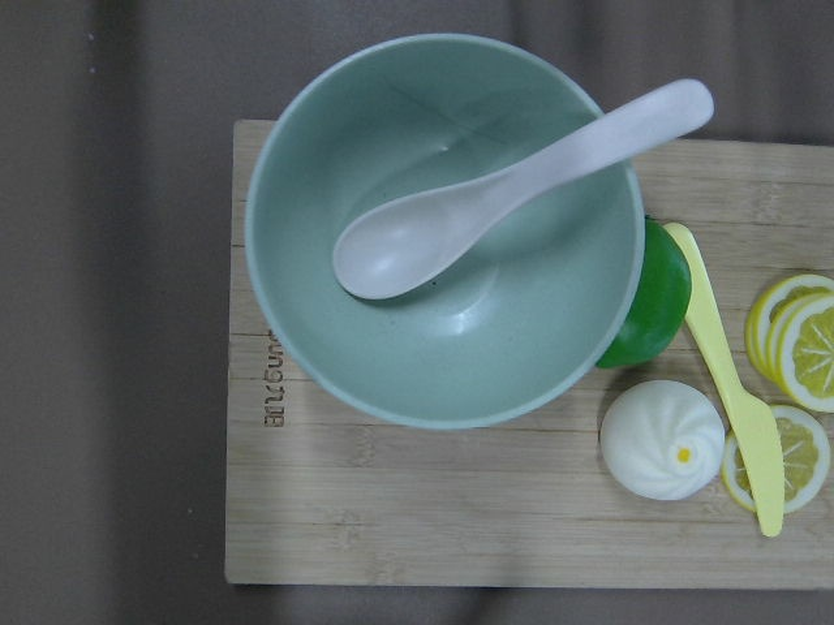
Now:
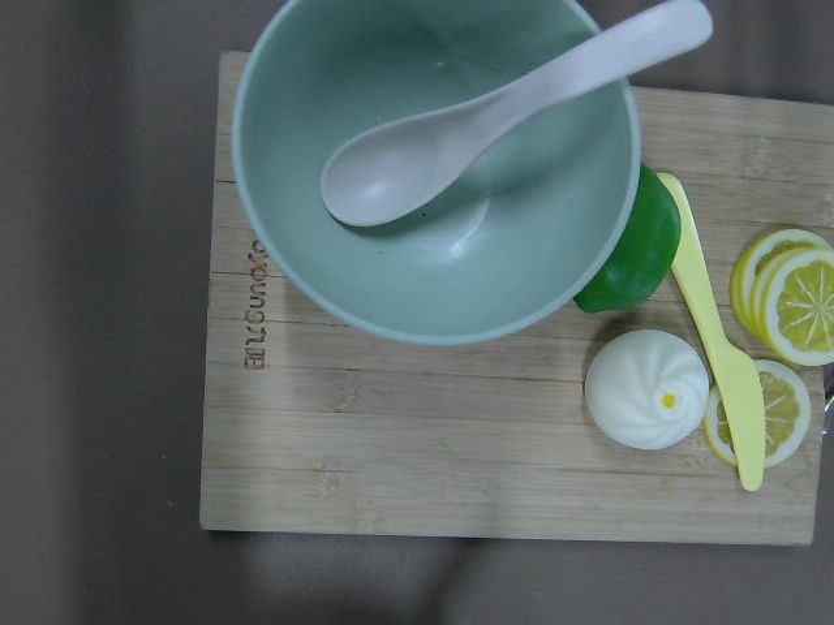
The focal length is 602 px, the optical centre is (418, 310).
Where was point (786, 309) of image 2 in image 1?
[802, 356]
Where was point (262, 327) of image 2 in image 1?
[281, 386]
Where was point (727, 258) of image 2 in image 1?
[741, 305]
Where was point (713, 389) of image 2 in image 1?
[729, 437]
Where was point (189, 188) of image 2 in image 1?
[207, 250]
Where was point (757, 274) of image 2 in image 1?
[772, 320]
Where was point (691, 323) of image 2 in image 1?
[705, 371]
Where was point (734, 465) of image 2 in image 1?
[753, 511]
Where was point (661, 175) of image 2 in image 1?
[671, 226]
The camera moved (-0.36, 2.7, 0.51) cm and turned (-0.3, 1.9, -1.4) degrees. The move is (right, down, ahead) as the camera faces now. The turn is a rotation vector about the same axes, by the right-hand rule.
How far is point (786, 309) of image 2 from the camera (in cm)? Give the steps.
Same point in image 1: (802, 356)
Lens distortion: small
With the camera's turn undone = (802, 356) rotated by (0.3, -1.9, 1.4) degrees = (773, 361)
Disparity in y = 361 - 309 = 52 px
Pixels from centre = 361 - 310 = 51 px
Depth = (focal length * move down - pixels from centre * move ahead) / disparity = (602 * 2.7 - 51 * 0.51) / 52 = (1625.4 - 26.01) / 52 = 1599.39 / 52 = 30.8 cm
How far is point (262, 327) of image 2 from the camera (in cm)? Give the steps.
Same point in image 1: (281, 386)
Lens distortion: small
With the camera's turn undone = (281, 386) rotated by (0.3, -1.9, 1.4) degrees = (258, 380)
Disparity in y = 380 - 327 = 53 px
Pixels from centre = 380 - 310 = 70 px
Depth = (focal length * move down - pixels from centre * move ahead) / disparity = (602 * 2.7 - 70 * 0.51) / 53 = (1625.4 - 35.7) / 53 = 1589.7 / 53 = 30.0 cm
